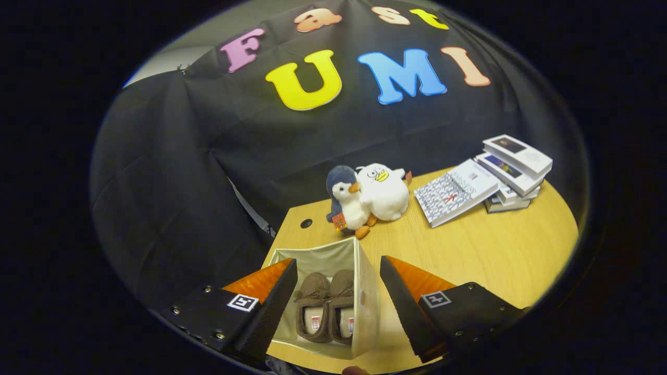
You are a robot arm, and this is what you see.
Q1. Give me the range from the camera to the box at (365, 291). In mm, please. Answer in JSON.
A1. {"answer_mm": 239}

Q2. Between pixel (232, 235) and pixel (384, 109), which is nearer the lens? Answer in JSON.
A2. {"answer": "pixel (384, 109)"}

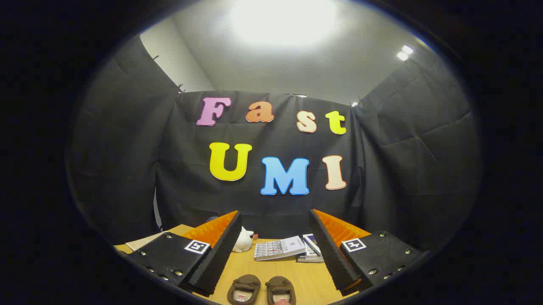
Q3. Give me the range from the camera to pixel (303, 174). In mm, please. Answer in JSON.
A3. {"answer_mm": 1021}

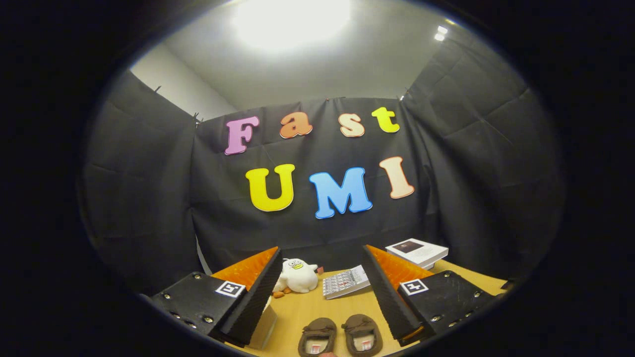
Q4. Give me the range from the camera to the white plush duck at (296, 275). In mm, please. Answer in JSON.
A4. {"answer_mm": 576}

